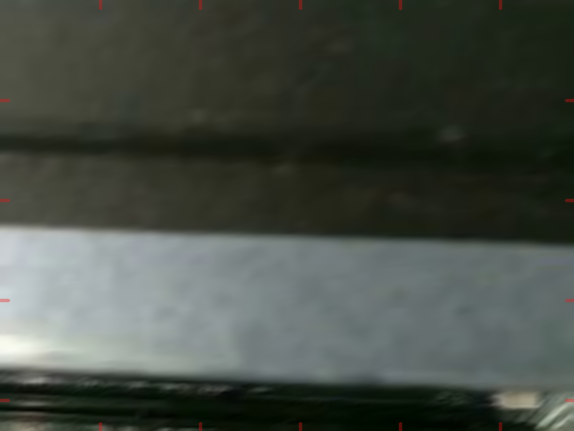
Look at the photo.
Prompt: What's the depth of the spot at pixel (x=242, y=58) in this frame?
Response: 3.5 cm.

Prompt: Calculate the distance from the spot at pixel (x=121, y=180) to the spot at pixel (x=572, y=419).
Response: 17.4 cm.

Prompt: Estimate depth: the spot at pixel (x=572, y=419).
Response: 18.8 cm.

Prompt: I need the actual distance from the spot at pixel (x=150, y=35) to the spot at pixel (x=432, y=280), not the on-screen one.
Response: 1.7 cm.

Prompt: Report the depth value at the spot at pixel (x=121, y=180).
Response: 3.7 cm.

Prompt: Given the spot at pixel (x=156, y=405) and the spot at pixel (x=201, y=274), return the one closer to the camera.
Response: The spot at pixel (x=201, y=274).

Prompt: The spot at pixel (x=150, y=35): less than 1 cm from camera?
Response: No.

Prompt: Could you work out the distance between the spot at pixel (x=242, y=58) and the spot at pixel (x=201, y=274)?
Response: 1.0 cm.

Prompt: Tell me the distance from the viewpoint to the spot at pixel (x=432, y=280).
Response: 3.8 cm.

